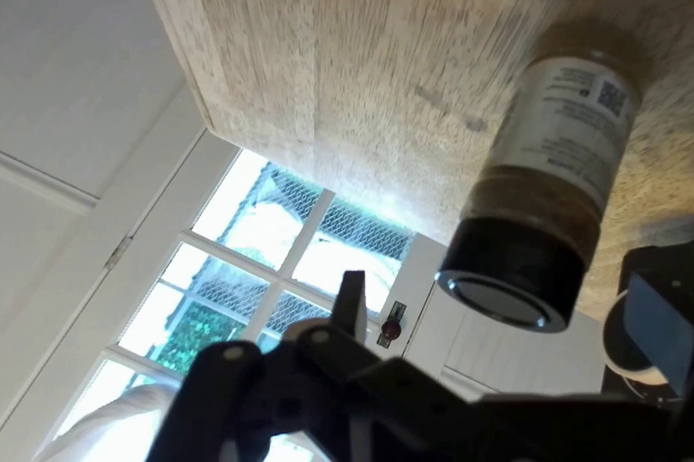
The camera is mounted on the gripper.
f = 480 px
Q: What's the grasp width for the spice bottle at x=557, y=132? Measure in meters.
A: approx. 0.041 m
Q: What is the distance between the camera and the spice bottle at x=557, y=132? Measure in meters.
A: approx. 0.154 m
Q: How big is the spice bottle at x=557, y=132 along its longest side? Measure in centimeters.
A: approx. 11.0 cm
